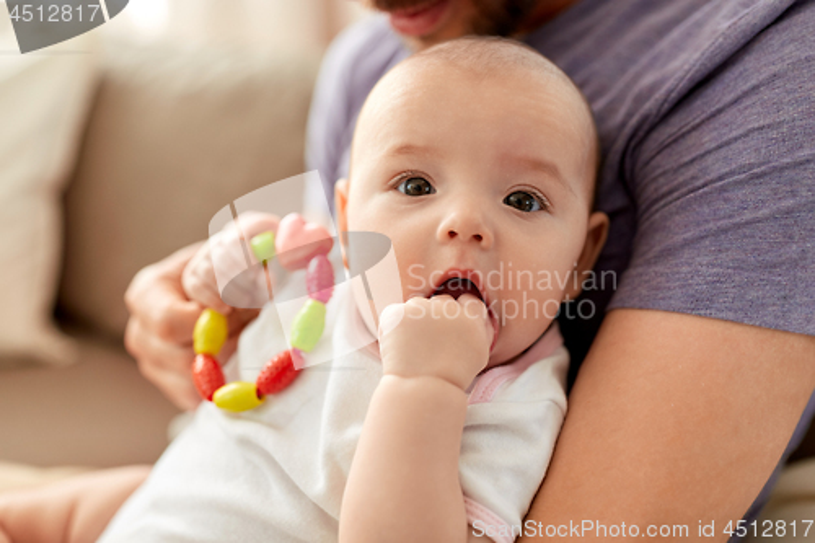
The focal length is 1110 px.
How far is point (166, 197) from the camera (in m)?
0.770
